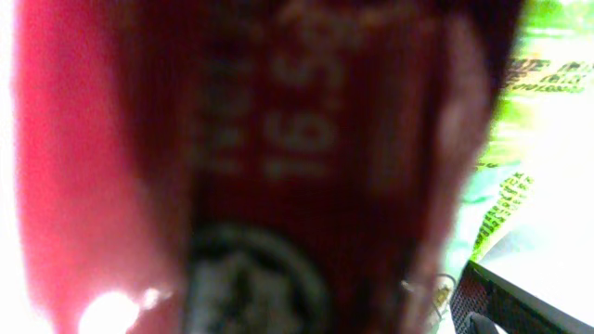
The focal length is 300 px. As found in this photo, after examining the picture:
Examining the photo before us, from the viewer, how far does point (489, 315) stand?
0.255ft

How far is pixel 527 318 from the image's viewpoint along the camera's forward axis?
2.51 inches

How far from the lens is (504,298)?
0.231 feet

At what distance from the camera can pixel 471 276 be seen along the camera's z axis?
86 mm

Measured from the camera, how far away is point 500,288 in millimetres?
73
